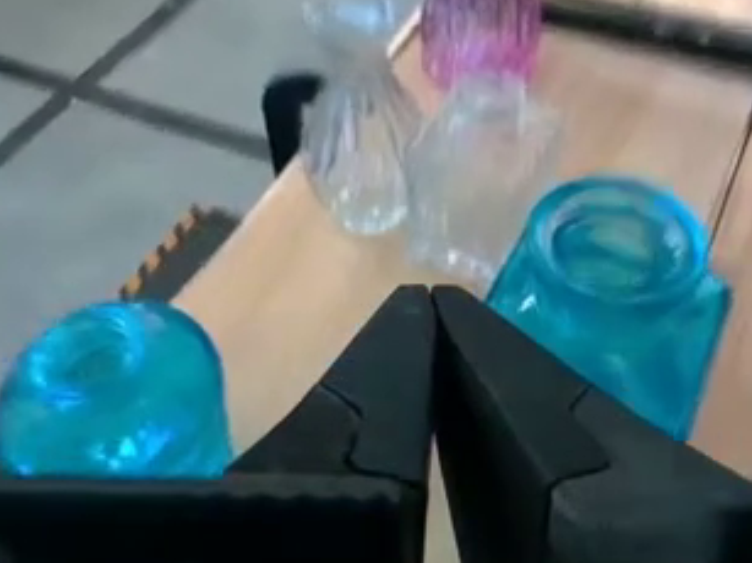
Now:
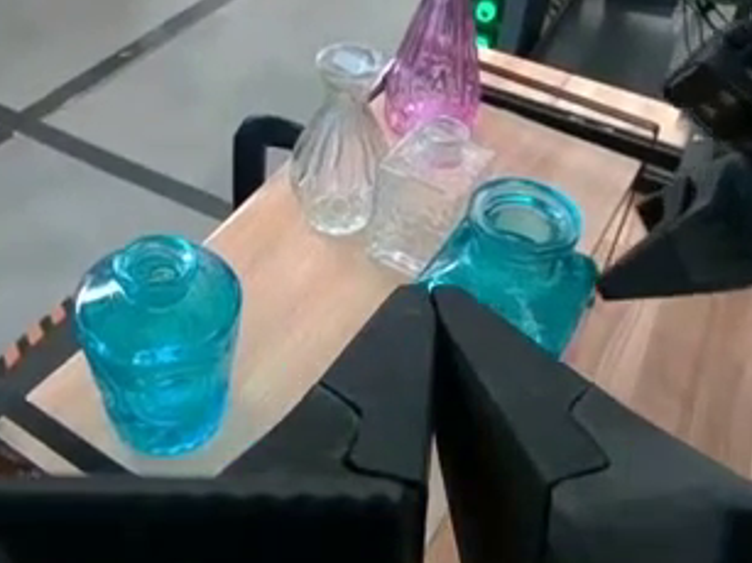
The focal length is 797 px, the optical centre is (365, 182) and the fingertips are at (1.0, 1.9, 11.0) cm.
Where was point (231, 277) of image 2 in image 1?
[206, 346]
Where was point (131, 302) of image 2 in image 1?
[66, 413]
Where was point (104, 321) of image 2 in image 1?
[36, 436]
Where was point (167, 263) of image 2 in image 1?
[110, 356]
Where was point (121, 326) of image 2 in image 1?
[60, 438]
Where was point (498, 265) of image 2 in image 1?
[585, 318]
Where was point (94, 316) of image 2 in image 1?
[15, 427]
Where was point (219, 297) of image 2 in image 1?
[188, 378]
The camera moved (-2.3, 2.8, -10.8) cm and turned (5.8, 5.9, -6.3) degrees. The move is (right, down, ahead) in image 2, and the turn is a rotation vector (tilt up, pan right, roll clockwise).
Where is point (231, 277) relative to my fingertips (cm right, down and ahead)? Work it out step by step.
In image 1: (206, 346)
Lens distortion: small
Without the rotation = (206, 346) rotated by (-5.8, -5.9, 6.3) degrees = (91, 414)
Disparity in x = 91 - 231 = -140 px
Pixels from centre = 91 - 365 = -274 px
Depth = (focal length × move right - pixels from centre × move ahead) / disparity = (797 × (-2.3) - (-274) × (-10.8)) / (-140) = (-1833.1 - 2959.2) / (-140) = -4792.3 / (-140) = 34.2 cm
Right of the camera = (x - centre x) × depth / focal length = (231 - 365) × 34.2 / 797 = -5.8 cm
Down from the camera = (y - centre y) × depth / focal length = (277 - 182) × 34.2 / 797 = 4.1 cm
Offset = (right, down, depth) - fingertips = (-5.8, 4.1, 34.2) - (1.0, 1.9, 11.0) = (-6.8, 2.2, 23.2) cm
If I closed now, would that point be between the fingertips? no
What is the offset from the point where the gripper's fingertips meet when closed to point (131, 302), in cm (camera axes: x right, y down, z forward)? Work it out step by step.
In image 1: (66, 413)
Lens distortion: small
Without the rotation = (66, 413) rotated by (-5.8, -5.9, 6.3) degrees = (-75, 475)
Disparity in x = -75 - 131 = -206 px
Pixels from centre = -75 - 365 = -440 px
Depth = (focal length × move right - pixels from centre × move ahead) / disparity = (797 × (-2.3) - (-440) × (-10.8)) / (-206) = (-1833.1 - 4752) / (-206) = -6585.1 / (-206) = 32.0 cm
Right of the camera = (x - centre x) × depth / focal length = (131 - 365) × 32.0 / 797 = -9.4 cm
Down from the camera = (y - centre y) × depth / focal length = (302 - 182) × 32.0 / 797 = 4.8 cm
Offset = (right, down, depth) - fingertips = (-9.4, 4.8, 32.0) - (1.0, 1.9, 11.0) = (-10.4, 2.9, 21.0) cm
If I closed now, would that point be between the fingertips? no
